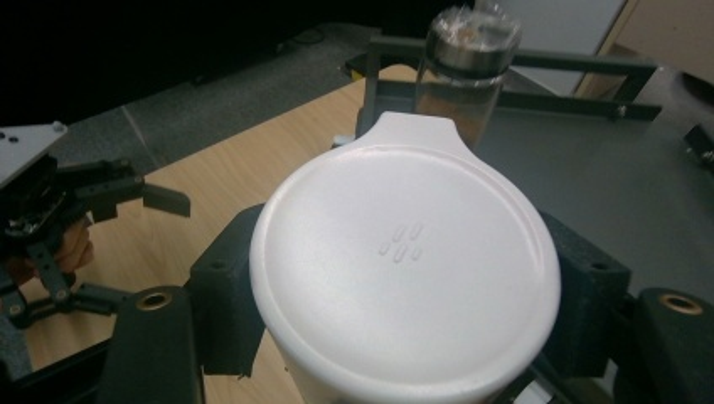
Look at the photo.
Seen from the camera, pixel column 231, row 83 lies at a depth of 170.1 cm.
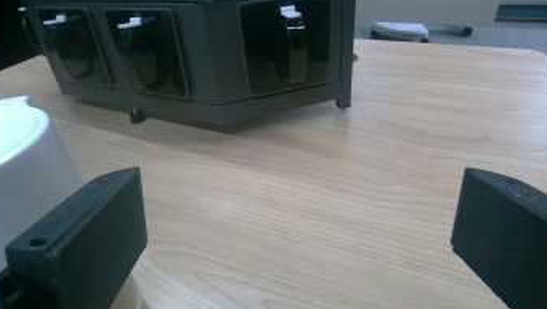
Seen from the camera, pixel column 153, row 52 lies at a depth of 31.6 cm.
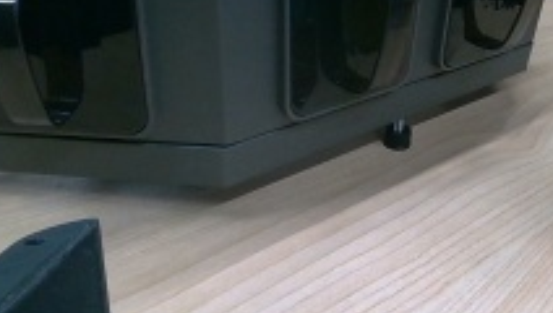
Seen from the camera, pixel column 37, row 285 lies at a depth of 7.6 cm.
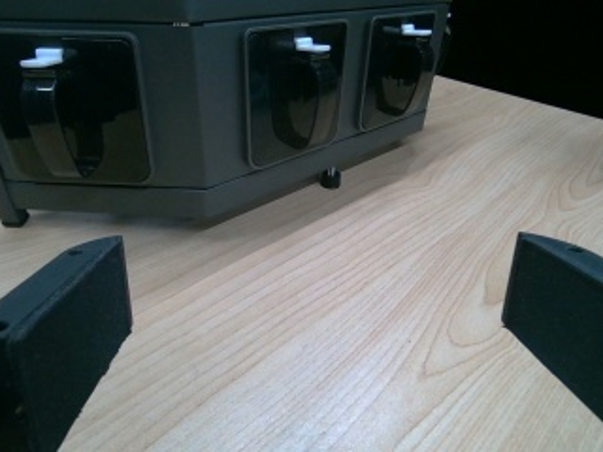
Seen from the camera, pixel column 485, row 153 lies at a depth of 45.3 cm.
